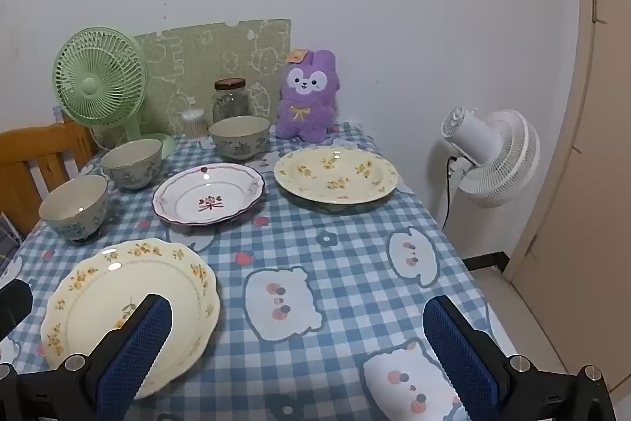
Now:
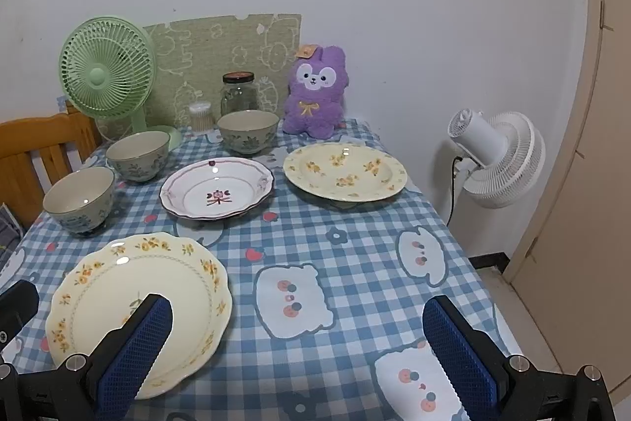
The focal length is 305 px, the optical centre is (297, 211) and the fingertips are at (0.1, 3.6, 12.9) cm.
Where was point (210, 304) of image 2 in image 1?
[200, 307]
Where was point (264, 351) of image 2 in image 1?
[252, 353]
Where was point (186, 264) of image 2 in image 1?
[177, 268]
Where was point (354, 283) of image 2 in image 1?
[344, 285]
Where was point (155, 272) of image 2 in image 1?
[147, 276]
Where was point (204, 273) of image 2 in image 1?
[193, 277]
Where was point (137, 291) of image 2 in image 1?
[130, 296]
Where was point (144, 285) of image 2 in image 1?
[135, 290]
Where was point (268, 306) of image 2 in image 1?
[257, 309]
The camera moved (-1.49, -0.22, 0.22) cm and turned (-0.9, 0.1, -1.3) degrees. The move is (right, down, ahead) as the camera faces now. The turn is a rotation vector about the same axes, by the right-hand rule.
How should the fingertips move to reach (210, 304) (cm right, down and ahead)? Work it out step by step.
Same point in image 1: (200, 307)
Lens distortion: too large to triangulate
Depth ≈ 29.0 cm
Right of the camera ≈ -8.8 cm
Down from the camera ≈ 9.5 cm
Offset = (right, down, depth) - fingertips = (-8.8, 9.5, 29.0) - (0.1, 3.6, 12.9) = (-8.9, 5.9, 16.1) cm
Between the fingers? no
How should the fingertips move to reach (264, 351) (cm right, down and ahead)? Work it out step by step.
Same point in image 1: (252, 353)
Lens distortion: too large to triangulate
Depth ≈ 26.8 cm
Right of the camera ≈ -3.2 cm
Down from the camera ≈ 13.4 cm
Offset = (right, down, depth) - fingertips = (-3.2, 13.4, 26.8) - (0.1, 3.6, 12.9) = (-3.3, 9.8, 13.9) cm
Between the fingers? no
